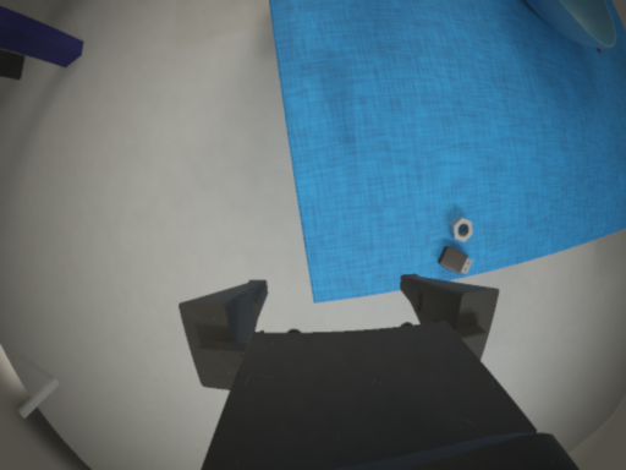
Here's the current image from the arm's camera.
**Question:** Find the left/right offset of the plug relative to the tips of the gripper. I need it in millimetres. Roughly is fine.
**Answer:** Right: 115 mm.

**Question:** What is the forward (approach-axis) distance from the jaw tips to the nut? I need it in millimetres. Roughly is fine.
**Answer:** 74 mm.

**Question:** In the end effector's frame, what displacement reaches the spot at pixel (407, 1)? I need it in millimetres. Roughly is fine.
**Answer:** Right: 79 mm, up: 242 mm, forward: 76 mm.

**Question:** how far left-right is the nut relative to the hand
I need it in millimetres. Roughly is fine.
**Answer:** Right: 125 mm.

